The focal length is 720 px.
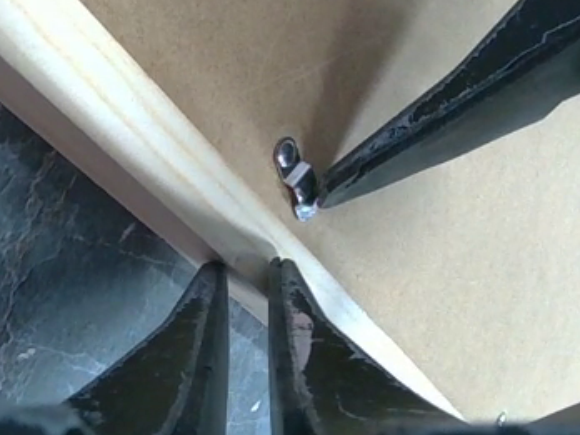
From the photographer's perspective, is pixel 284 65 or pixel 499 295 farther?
pixel 499 295

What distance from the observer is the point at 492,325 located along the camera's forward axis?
27.0cm

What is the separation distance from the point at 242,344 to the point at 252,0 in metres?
0.083

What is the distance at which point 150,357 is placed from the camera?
0.093 metres

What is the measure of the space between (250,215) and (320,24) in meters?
0.049

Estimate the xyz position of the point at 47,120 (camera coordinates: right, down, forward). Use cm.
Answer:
(-3.9, -1.5, 11.3)

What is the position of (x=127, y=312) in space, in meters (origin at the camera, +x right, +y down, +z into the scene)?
(-0.033, 0.019, 0.147)

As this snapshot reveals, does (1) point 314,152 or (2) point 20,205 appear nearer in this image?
(2) point 20,205

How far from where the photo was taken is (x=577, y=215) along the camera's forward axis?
1.037ft

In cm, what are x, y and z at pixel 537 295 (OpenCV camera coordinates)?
(9.9, 3.1, 29.7)

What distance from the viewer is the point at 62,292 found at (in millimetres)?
134

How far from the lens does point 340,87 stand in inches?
6.66

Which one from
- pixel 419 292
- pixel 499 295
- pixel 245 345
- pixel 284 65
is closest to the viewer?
pixel 284 65

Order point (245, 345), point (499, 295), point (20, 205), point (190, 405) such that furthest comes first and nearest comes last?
point (499, 295) > point (245, 345) > point (20, 205) > point (190, 405)

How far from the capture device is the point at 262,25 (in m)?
0.146

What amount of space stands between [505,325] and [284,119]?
160 mm

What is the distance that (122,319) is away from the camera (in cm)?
14.7

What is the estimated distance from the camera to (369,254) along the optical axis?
0.646 ft

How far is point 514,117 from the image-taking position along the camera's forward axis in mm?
166

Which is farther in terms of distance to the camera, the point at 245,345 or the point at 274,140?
the point at 245,345

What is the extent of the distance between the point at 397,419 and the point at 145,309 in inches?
3.45

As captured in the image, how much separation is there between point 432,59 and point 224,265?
0.094m

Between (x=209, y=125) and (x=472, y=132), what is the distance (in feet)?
0.198
